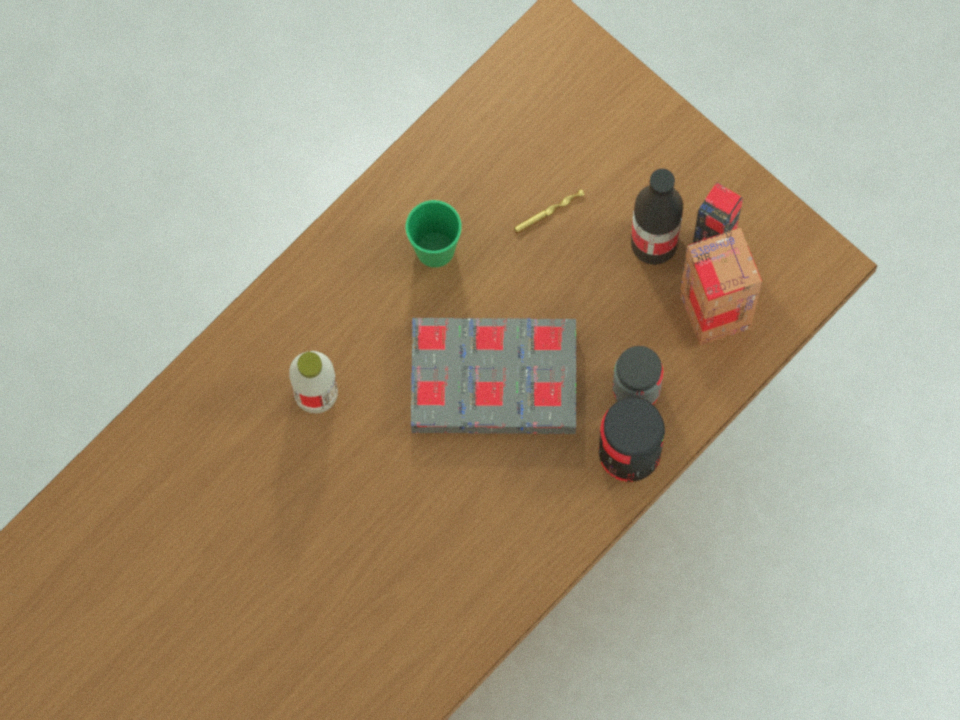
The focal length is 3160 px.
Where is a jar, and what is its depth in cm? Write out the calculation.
Position in the image: (638, 374)
Endpoints: (636, 396), (640, 346)
Apparent size = sqrt((640 - 636)^2 + (396 - 346)^2) = 50 px
Actual size: about 6.1 cm
Distance = focal length * actual size / apparent size = 3160 * 6.1 / 50 = 385.5 cm
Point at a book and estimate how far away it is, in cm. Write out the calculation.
Position in the image: (493, 376)
Endpoints: (412, 376), (575, 376)
Apparent size = 575 - 412 = 163 px
Actual size: about 20.2 cm
Distance = focal length * actual size / apparent size = 3160 * 20.2 / 163 = 391.6 cm
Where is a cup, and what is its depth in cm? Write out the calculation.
Position in the image: (434, 232)
Endpoints: (421, 261), (442, 201)
Apparent size = sqrt((442 - 421)^2 + (261 - 201)^2) = 64 px
Actual size: about 8.0 cm
Distance = focal length * actual size / apparent size = 3160 * 8.0 / 64 = 395.0 cm
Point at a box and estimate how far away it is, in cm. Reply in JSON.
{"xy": [720, 286], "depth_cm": 377.9}
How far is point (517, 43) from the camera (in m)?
4.08
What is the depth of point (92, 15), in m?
4.76
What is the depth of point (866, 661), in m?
4.47
